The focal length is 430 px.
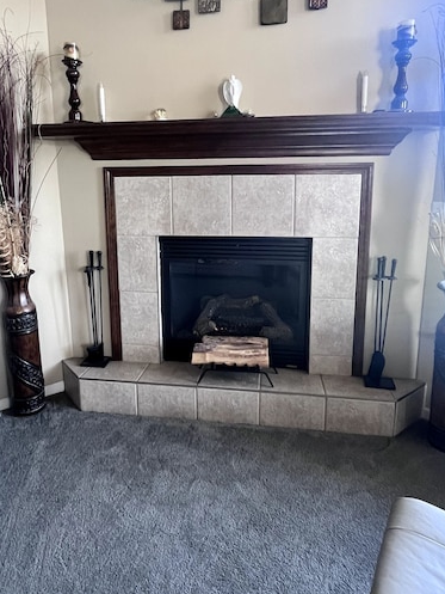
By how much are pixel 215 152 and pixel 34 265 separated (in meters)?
1.25

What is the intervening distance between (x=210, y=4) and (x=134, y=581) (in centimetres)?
254

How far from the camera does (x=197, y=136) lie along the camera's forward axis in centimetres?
216

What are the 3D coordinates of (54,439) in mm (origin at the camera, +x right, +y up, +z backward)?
(-869, -711, -2272)

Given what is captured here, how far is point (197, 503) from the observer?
6.10ft

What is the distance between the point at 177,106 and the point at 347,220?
3.64 ft

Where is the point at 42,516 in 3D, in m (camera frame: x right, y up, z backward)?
(-0.72, -0.85, -1.78)

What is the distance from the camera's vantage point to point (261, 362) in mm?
2368

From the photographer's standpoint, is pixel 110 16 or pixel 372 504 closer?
pixel 372 504

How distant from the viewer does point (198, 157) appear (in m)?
2.29

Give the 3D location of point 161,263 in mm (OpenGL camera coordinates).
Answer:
(-368, 214, -2550)

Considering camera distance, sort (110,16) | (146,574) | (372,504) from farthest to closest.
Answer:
1. (110,16)
2. (372,504)
3. (146,574)

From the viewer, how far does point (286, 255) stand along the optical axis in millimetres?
2410

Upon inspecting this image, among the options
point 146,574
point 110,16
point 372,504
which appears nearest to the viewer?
point 146,574

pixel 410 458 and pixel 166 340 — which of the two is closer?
pixel 410 458

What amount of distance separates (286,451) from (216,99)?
5.99 ft

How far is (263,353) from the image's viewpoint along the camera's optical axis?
239cm

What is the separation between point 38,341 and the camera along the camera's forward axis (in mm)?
2464

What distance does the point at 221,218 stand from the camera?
93.6 inches

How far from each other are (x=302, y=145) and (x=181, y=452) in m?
1.64

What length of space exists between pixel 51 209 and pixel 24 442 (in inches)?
50.2

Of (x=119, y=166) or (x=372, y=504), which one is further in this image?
(x=119, y=166)

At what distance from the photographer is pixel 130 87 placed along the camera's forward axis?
2.28m
